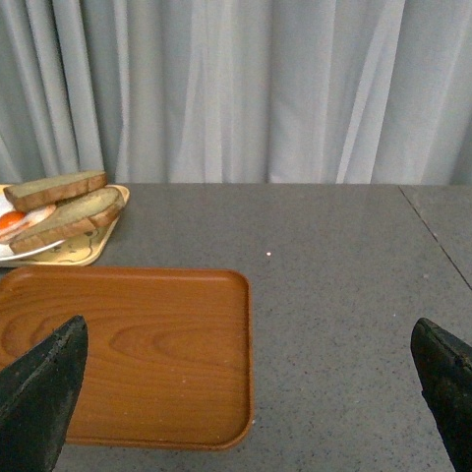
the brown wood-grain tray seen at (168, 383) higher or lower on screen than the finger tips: lower
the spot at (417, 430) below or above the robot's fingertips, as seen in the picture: below
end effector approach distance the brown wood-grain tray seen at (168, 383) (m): 0.17
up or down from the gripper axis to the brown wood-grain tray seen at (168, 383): down
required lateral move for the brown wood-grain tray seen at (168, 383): left
